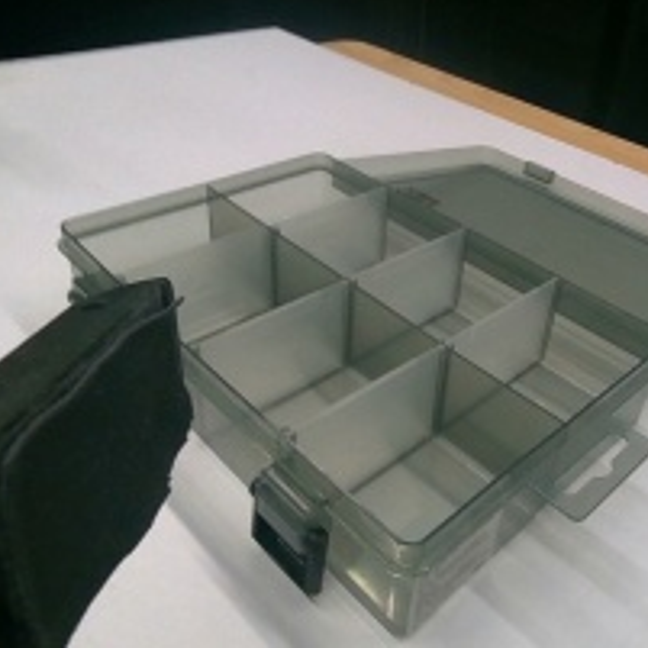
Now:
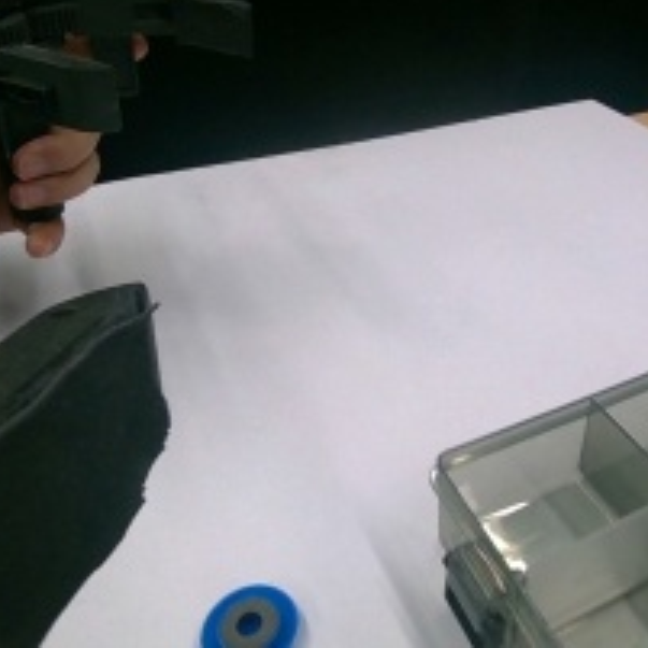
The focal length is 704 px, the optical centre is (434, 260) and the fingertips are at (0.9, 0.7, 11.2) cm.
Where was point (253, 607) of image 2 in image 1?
out of view
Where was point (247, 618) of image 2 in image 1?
out of view
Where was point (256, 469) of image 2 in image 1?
out of view
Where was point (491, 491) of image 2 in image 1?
[121, 252]
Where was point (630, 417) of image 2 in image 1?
[252, 204]
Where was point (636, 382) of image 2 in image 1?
[250, 175]
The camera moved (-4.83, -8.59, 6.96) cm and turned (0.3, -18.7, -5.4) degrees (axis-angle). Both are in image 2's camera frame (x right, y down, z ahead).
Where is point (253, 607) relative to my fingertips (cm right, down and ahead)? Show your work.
In image 1: out of view, so can't triangulate
Depth ≈ 21.9 cm
Right of the camera = (x − centre x) × depth / focal length = (253 − 434) × 21.9 / 704 = -5.6 cm
Down from the camera = (y − centre y) × depth / focal length = (607 − 260) × 21.9 / 704 = 10.8 cm
Offset = (right, down, depth) − fingertips = (-5.6, 10.8, 21.9) − (0.9, 0.7, 11.2) = (-6.5, 10.1, 10.7) cm
Between the fingers? no
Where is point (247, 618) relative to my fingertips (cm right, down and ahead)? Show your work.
In image 1: out of view, so can't triangulate
Depth ≈ 21.9 cm
Right of the camera ≈ -5.9 cm
Down from the camera ≈ 11.3 cm
Offset = (right, down, depth) − fingertips = (-5.9, 11.3, 21.9) − (0.9, 0.7, 11.2) = (-6.8, 10.6, 10.7) cm
Between the fingers? no
